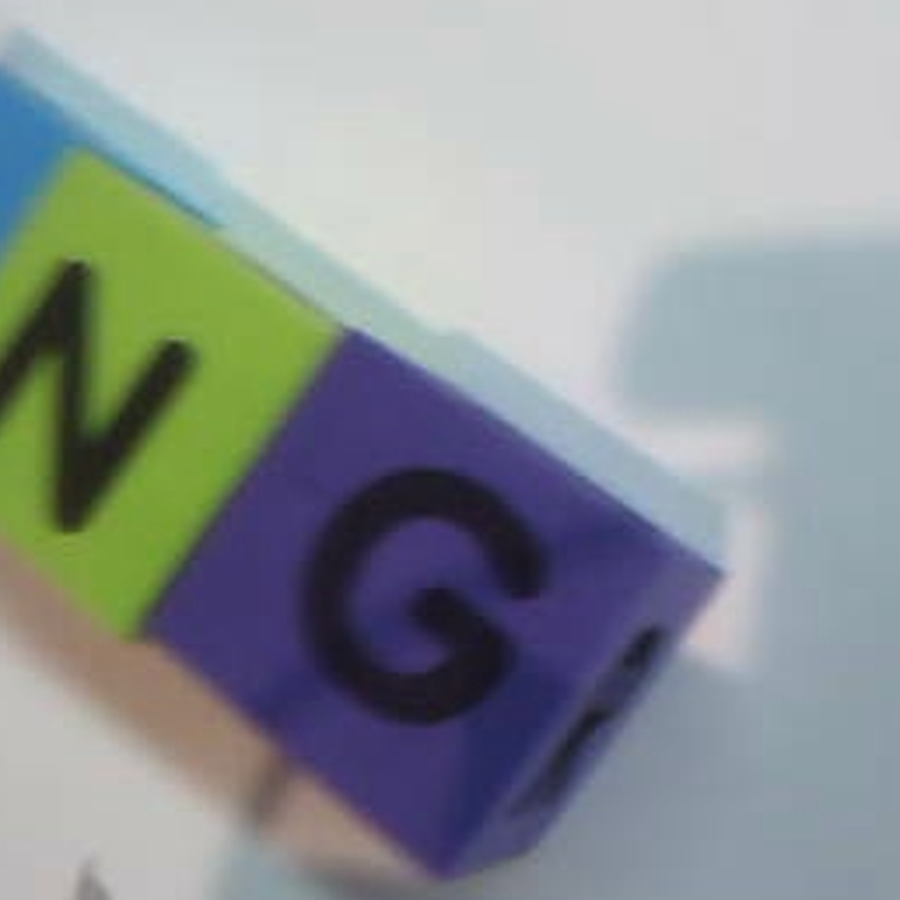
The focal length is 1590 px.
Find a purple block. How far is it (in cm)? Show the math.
Location: (442, 618)
Opposite edges: (316, 772), (536, 447)
Span in pixels = √((536 − 316)² + (772 − 447)²) = 392 px
Real span ≈ 4.9 cm
Depth = focal length × real span / span in pixels = 1590 × 4.9 / 392 = 19.9 cm
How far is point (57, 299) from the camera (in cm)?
22.1
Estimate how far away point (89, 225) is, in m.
0.221
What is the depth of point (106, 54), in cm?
28.5
